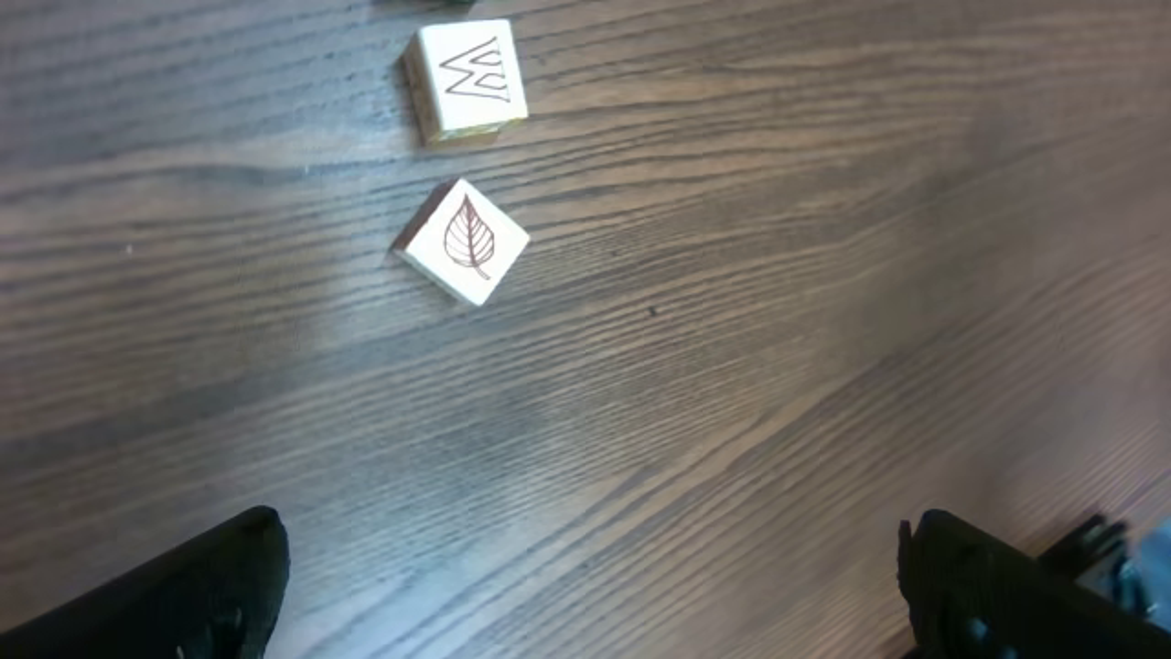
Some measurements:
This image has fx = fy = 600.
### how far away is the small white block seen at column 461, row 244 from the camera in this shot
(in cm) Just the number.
19

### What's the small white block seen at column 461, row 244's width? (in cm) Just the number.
3

